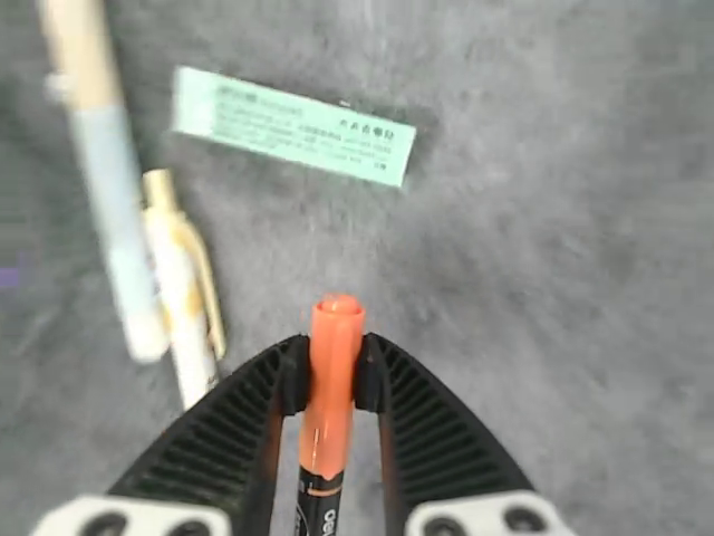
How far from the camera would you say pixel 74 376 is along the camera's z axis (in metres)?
0.158

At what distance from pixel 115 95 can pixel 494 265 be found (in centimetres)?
11.6

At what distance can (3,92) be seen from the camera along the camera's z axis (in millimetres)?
134

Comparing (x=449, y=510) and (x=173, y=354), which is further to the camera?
(x=173, y=354)

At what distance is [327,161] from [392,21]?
0.042 meters

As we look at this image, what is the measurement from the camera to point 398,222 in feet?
0.489

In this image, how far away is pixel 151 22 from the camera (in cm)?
13.1

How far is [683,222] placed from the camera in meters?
0.153

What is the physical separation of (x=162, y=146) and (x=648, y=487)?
0.639ft

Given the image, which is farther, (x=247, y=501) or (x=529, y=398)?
(x=529, y=398)

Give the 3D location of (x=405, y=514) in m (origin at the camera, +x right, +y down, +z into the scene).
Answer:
(0.006, 0.039, 0.079)

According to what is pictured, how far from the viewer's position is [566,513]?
0.587 ft

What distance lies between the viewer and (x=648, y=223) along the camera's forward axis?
0.500 ft

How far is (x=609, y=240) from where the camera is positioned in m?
0.153

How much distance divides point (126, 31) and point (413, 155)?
0.082 m

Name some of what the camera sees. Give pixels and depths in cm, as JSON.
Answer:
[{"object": "orange pen", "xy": [333, 335], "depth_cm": 11.9}]

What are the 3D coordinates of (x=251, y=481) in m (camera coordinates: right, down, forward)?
(-0.019, 0.035, 0.084)

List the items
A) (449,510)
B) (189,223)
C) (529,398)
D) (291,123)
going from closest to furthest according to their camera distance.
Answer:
(449,510) → (291,123) → (189,223) → (529,398)
